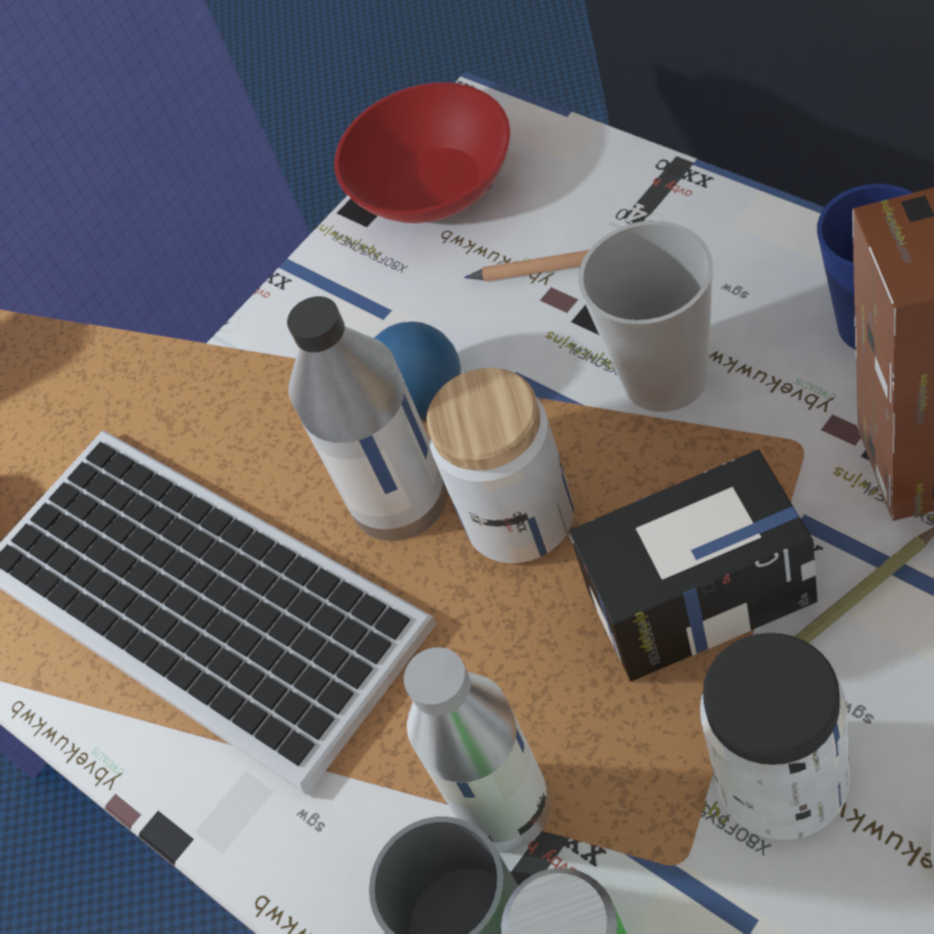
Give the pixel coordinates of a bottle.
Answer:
(363, 424)

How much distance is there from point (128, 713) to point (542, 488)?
11.77 inches

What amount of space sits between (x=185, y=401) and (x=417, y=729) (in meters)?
0.419

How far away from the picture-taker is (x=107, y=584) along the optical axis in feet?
3.238

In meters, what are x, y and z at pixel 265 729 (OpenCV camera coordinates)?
(-0.120, 0.157, 0.901)

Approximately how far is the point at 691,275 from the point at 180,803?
1.479ft

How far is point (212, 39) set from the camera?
1.461 meters

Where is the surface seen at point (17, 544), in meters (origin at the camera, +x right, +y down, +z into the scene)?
(-0.304, 0.053, 1.022)

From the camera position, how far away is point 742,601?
2.804 feet

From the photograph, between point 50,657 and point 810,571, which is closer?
point 810,571

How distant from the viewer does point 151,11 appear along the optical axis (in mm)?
1389

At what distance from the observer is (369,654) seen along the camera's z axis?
91.4 centimetres

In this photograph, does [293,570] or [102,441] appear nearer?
[293,570]

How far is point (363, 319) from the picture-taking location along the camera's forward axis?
1090mm

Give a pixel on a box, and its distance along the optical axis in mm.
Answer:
[697, 564], 834 mm

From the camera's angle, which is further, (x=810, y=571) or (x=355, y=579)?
(x=355, y=579)

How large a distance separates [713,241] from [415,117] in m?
0.261

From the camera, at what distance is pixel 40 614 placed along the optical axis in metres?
0.994

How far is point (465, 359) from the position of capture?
1048mm
